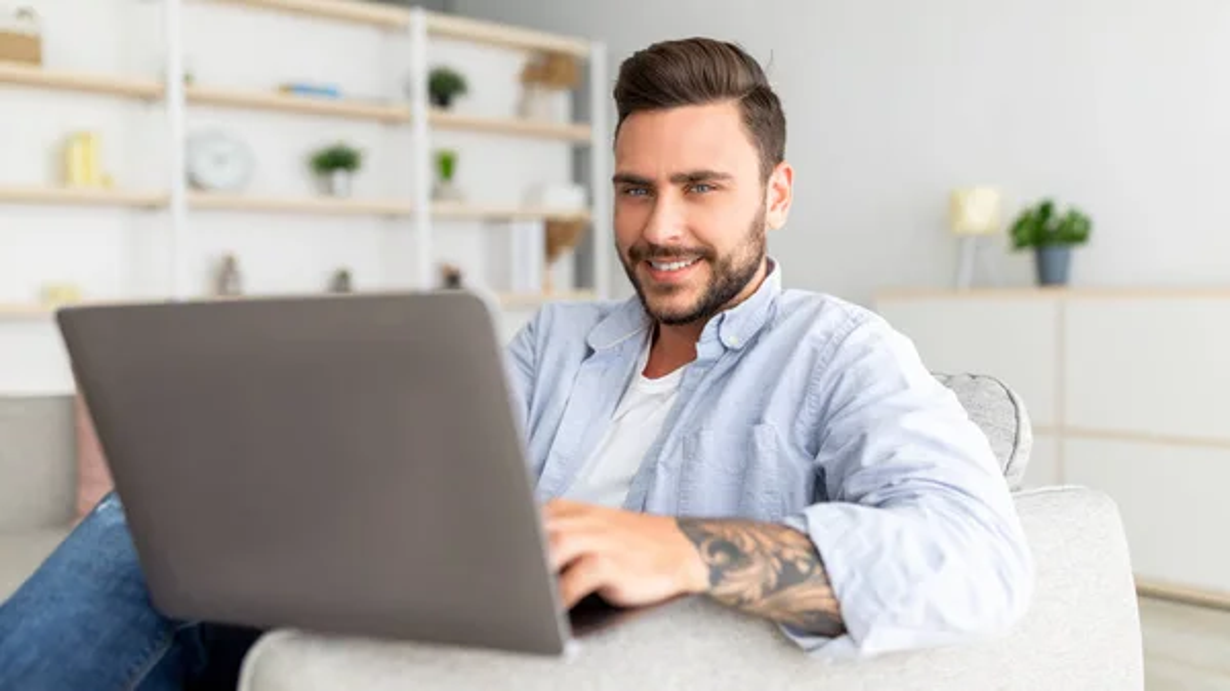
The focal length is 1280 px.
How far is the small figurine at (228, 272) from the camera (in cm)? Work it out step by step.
Endpoints: (228, 252), (228, 296)
Actual size ≈ 18.7 cm
Size in pixels = 296 - 252 = 44 px
Distance from the camera = focal length × actual size / size in pixels = 1280 × 18.7 / 44 = 544.0 cm
